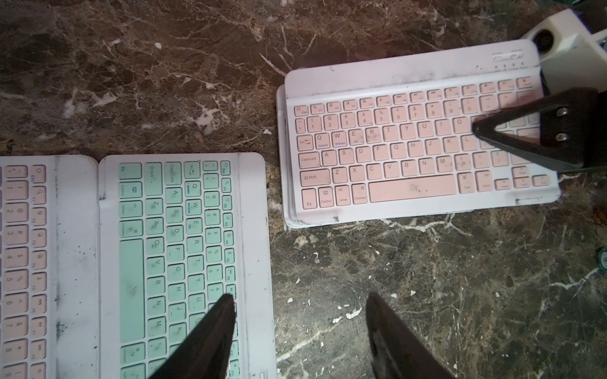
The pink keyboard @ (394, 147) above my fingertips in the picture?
Yes.
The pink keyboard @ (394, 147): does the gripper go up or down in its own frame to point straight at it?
It's up.
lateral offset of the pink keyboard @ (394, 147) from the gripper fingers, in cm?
Estimate: 9.5 cm to the right.
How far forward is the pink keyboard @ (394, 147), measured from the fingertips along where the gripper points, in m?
0.144 m from the fingertips.
